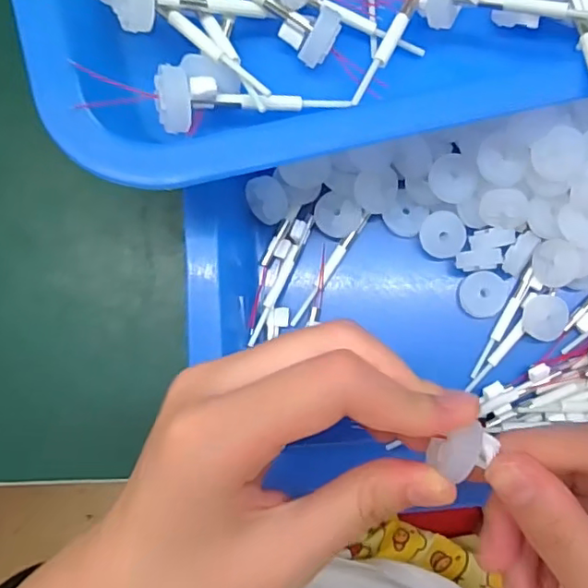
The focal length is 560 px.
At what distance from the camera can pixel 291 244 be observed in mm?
253

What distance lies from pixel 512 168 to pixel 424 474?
13.0 centimetres

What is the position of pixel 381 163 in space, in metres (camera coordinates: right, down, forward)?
(0.039, -0.055, 0.233)

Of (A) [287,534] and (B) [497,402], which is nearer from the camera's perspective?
(A) [287,534]

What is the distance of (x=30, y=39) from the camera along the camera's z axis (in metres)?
0.187

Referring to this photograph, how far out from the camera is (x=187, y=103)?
7.44 inches

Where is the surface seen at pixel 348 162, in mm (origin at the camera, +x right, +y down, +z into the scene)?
(25, -55, 233)

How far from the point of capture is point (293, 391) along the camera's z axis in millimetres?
149

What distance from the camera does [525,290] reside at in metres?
0.242

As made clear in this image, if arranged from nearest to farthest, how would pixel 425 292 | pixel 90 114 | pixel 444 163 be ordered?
pixel 90 114, pixel 444 163, pixel 425 292

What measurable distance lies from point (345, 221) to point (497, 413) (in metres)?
0.109

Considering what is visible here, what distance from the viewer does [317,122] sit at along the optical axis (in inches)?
7.43

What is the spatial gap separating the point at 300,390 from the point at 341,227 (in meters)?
0.115

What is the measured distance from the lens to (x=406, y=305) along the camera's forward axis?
0.828ft

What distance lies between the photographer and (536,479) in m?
0.149

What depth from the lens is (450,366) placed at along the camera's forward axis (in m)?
0.247

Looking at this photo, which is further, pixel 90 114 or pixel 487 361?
pixel 487 361

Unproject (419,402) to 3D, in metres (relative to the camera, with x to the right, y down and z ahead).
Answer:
(0.036, 0.030, 0.150)

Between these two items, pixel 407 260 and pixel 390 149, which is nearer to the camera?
pixel 390 149

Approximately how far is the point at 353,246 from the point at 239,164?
0.278 feet

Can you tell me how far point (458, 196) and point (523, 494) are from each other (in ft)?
0.427

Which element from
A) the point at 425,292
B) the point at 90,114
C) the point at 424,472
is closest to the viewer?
the point at 424,472

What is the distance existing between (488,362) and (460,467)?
100mm
